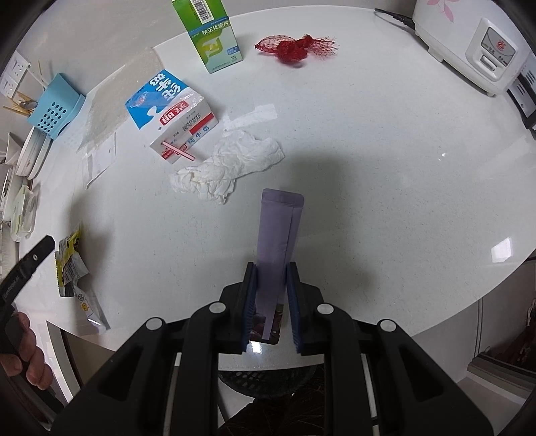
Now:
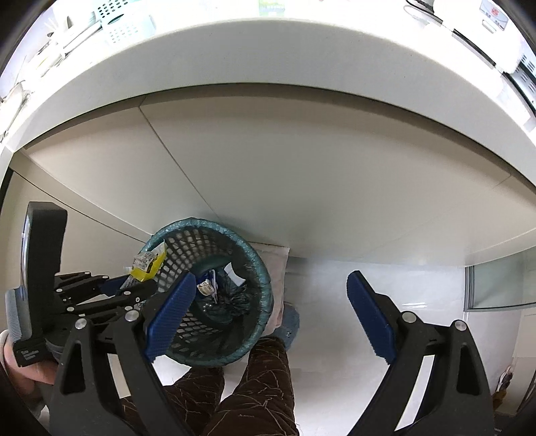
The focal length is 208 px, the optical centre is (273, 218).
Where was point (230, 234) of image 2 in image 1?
hidden
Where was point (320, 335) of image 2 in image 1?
hidden
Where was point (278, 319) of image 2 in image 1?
hidden
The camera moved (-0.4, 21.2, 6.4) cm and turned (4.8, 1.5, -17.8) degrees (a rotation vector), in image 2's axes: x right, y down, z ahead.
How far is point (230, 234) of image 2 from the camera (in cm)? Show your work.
Same point in image 1: hidden, so can't triangulate
Depth: about 36.1 cm
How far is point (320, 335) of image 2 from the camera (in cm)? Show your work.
Same point in image 1: hidden, so can't triangulate
Depth: about 74.3 cm
